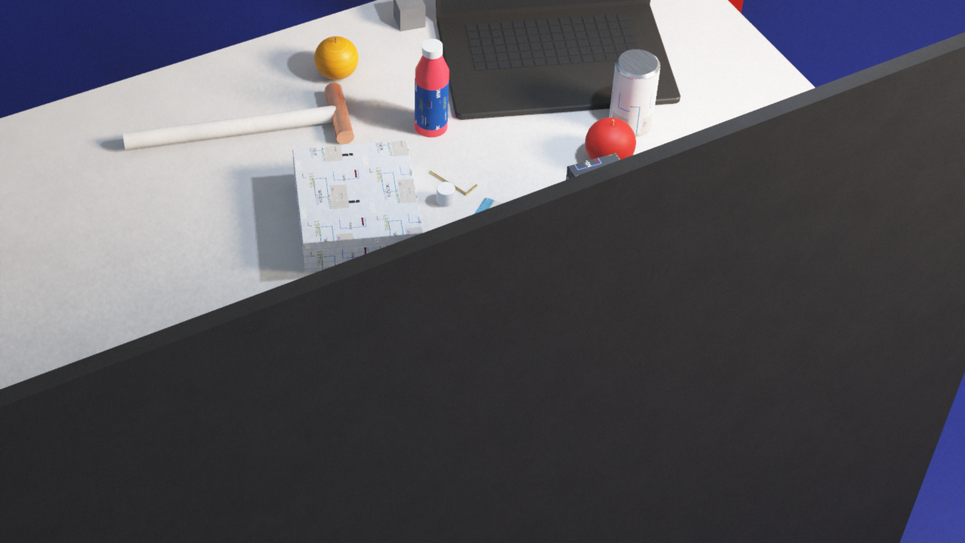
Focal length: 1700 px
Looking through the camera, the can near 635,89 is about 2.50 metres away.
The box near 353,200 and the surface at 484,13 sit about 0.51 metres from each other.
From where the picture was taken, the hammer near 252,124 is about 2.54 metres away.
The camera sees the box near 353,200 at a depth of 2.38 metres.
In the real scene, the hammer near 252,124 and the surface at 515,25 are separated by 0.47 metres, point to point.
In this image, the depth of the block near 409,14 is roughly 2.71 metres.
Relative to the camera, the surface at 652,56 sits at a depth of 2.52 metres.
